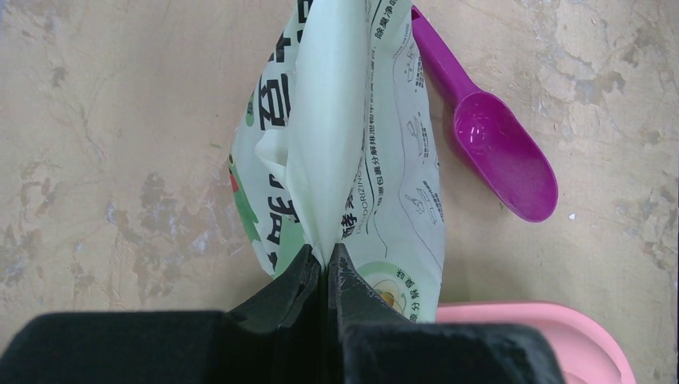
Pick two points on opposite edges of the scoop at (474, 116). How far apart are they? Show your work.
True size ≈ 5.7 cm
Endpoints: (448, 141), (496, 97)
Apparent size = √((496 − 448)² + (141 − 97)²) = 65 px
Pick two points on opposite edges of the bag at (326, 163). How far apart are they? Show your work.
True size ≈ 13.1 cm
Endpoints: (231, 172), (436, 154)
Apparent size = √((436 − 231)² + (172 − 154)²) = 206 px
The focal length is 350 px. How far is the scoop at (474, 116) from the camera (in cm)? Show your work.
Distance = focal length × true size / apparent size = 350 × 5.7 / 65 = 30.7 cm
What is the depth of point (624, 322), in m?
0.32
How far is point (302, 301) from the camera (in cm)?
8.5
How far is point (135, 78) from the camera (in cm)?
35.9
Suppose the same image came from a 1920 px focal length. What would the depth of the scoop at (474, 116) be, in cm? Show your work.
Distance = focal length × true size / apparent size = 1920 × 5.7 / 65 = 168.4 cm
